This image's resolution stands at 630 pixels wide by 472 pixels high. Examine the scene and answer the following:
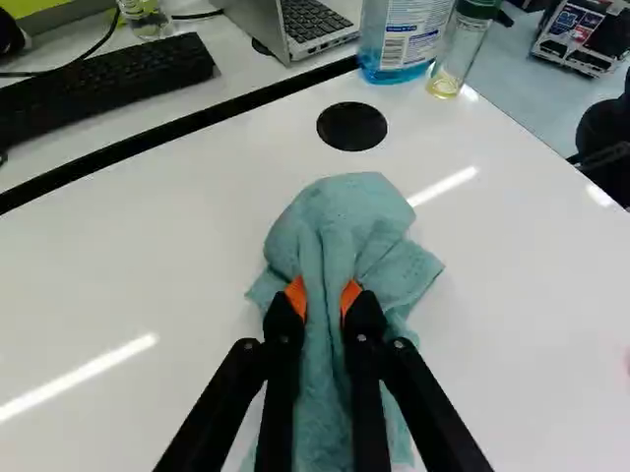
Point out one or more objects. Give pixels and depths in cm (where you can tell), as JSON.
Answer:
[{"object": "small clear bottle", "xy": [462, 50]}, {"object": "keyboard", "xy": [103, 83], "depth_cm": 29.6}, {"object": "towel", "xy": [340, 221], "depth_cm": 15.1}]

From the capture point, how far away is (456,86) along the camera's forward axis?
1.019ft

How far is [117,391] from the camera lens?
180 mm

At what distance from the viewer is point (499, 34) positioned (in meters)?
1.870

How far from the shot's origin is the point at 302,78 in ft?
1.121

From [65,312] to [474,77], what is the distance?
90.02 inches

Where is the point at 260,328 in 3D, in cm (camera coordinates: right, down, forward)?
(-5.4, 7.2, 20.0)

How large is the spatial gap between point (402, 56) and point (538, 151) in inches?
8.23

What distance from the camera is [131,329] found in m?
0.199

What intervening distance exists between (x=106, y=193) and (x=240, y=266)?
0.608 ft

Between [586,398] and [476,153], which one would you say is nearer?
[586,398]

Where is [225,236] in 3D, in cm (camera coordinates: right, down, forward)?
(-9.9, -0.9, 23.7)

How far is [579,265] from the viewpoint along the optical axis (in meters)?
0.222

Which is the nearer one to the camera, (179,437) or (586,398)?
(179,437)

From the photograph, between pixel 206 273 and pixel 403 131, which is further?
pixel 403 131

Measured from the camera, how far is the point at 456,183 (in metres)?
0.264

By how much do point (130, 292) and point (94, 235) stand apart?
82mm

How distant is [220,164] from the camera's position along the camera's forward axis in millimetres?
276
